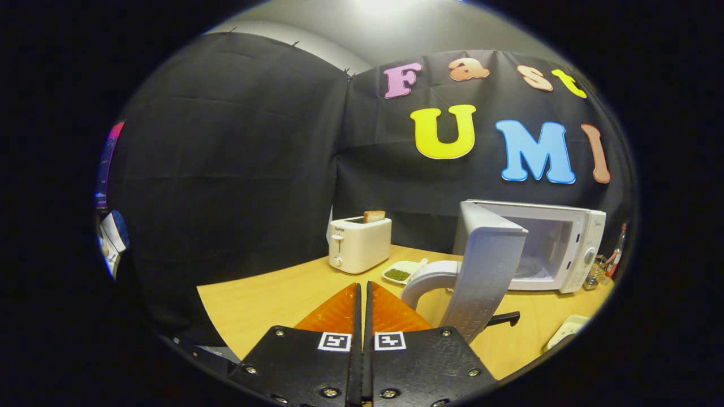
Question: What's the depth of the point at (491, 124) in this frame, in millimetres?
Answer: roughly 568 millimetres

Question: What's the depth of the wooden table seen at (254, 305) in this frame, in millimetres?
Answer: roughly 308 millimetres

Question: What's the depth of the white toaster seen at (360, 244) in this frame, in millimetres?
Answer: roughly 515 millimetres

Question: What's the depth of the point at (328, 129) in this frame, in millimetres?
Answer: roughly 969 millimetres

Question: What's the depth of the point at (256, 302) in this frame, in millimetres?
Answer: roughly 321 millimetres

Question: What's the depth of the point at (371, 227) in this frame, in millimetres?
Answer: roughly 545 millimetres

